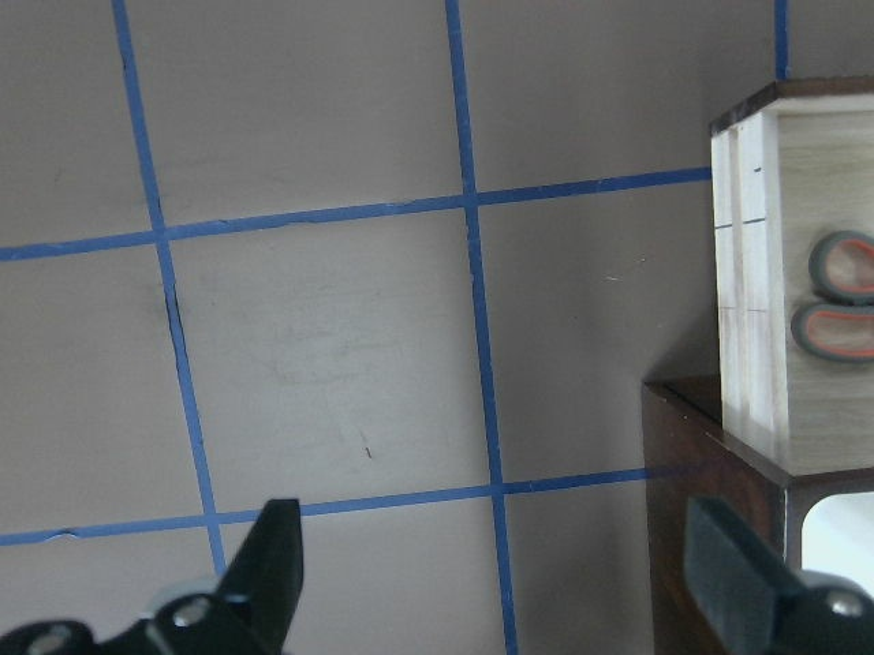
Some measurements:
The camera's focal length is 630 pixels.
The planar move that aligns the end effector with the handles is 23 cm right and 6 cm up.
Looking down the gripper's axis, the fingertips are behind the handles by 22 cm.
